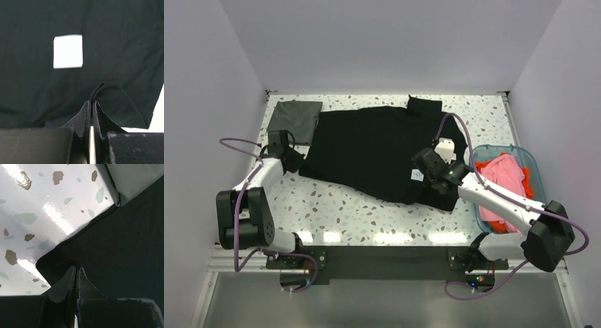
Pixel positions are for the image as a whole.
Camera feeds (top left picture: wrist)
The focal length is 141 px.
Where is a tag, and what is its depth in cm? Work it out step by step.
Pixel: (68, 51)
Edge pixels: (67, 35), (68, 68)
Apparent size = √((68 - 67)² + (68 - 35)²) = 33 px
Actual size ≈ 5.5 cm
Depth = focal length · actual size / apparent size = 141 · 5.5 / 33 = 23.5 cm
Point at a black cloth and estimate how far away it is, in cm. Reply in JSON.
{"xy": [126, 53], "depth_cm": 24.1}
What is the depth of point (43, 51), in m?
0.242
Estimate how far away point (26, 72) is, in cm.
24.8
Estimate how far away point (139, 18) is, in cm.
23.1
